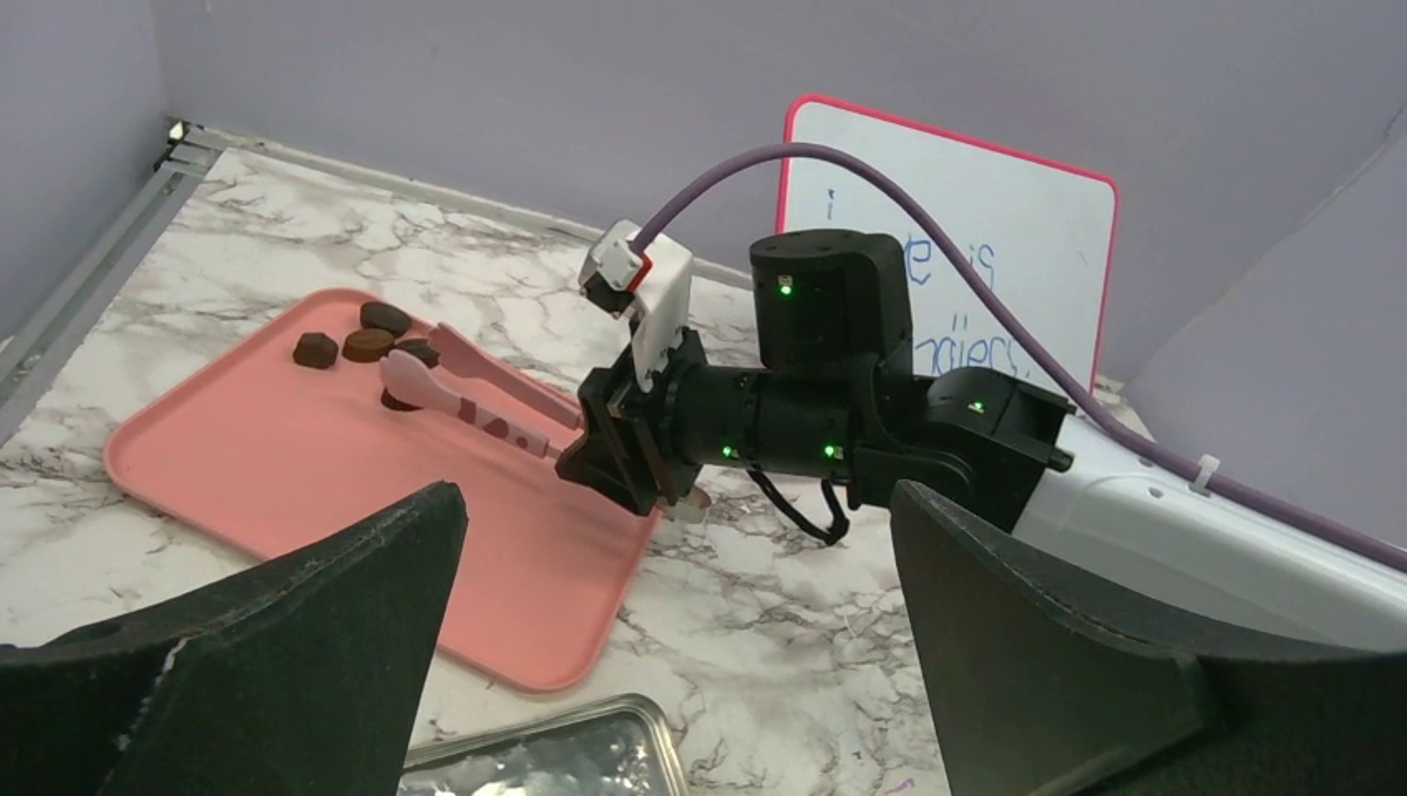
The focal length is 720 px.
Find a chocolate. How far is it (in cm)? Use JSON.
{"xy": [314, 352], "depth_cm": 49.5}
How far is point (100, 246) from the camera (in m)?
0.519
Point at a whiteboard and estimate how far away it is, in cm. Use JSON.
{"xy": [1022, 208], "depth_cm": 68.5}
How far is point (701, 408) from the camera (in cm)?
38.7
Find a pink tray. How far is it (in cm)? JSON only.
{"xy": [271, 451], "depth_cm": 44.7}
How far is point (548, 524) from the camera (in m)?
0.490
